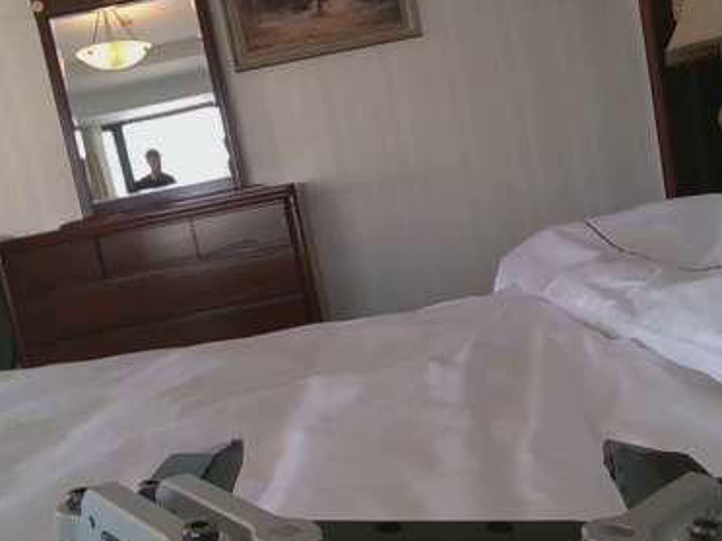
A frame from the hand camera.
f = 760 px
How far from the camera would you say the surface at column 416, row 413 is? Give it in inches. Around 28.1 inches.
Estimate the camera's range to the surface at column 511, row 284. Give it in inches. Around 55.7 inches.
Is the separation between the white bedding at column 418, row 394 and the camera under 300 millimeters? No.
